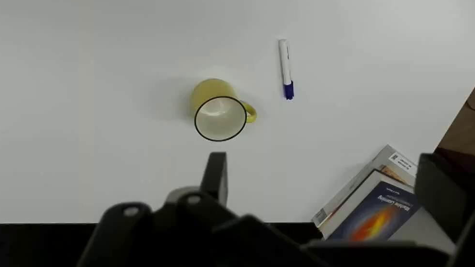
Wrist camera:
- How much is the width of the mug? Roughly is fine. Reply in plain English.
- In reality, the mug is 120 mm wide.
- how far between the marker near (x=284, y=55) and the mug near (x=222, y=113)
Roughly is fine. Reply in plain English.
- A string stretched from the marker near (x=284, y=55) to the mug near (x=222, y=113) would measure 170 mm.
